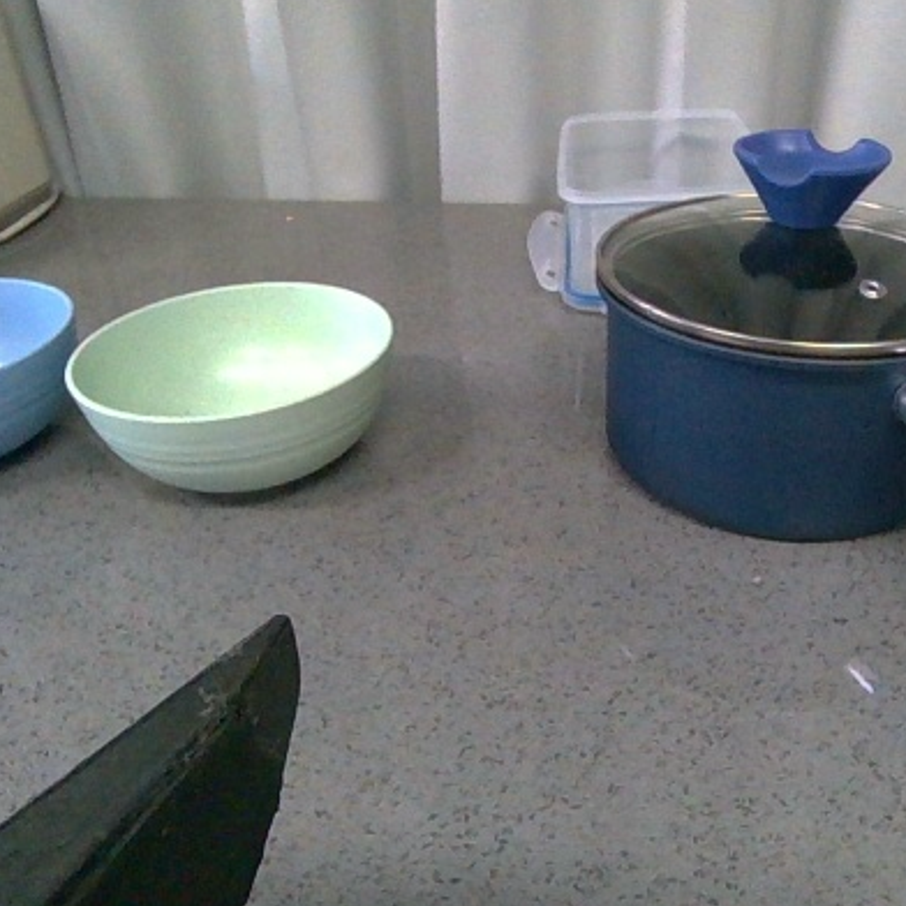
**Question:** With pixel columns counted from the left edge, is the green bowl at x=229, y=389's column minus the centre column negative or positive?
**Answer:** Negative

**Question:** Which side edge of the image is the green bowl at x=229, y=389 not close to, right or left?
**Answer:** Right

